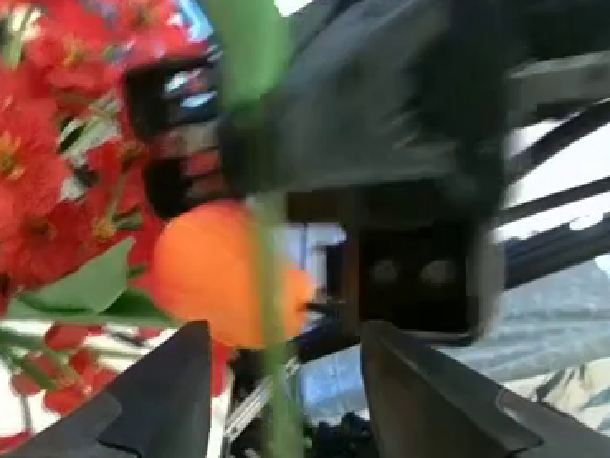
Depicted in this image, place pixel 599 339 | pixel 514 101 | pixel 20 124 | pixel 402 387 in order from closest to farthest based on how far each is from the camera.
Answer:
pixel 402 387 < pixel 514 101 < pixel 20 124 < pixel 599 339

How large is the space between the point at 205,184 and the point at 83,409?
5.46 inches

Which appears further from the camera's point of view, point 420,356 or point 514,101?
point 514,101

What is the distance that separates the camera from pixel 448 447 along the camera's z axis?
72 mm

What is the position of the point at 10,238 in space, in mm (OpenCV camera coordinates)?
(-98, 3, 168)

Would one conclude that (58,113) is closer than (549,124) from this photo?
No

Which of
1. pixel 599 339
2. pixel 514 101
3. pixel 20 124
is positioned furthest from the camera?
pixel 599 339

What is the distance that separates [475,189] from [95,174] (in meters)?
0.13

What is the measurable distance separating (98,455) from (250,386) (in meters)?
0.77

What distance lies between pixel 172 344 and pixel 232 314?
0.05m

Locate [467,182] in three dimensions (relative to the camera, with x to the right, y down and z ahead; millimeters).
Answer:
(36, -10, 127)

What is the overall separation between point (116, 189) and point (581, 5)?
0.14m

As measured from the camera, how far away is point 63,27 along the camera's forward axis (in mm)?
180

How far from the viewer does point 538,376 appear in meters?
2.55

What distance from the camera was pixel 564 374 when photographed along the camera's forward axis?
2.51 meters

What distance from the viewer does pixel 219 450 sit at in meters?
0.71

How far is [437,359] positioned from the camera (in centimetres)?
8.8

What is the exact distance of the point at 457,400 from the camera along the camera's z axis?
2.85 inches

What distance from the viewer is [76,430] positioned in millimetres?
59

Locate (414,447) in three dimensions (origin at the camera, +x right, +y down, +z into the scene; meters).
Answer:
(0.016, 0.034, 0.083)

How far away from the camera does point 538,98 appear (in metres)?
0.14

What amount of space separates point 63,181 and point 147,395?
12.8cm
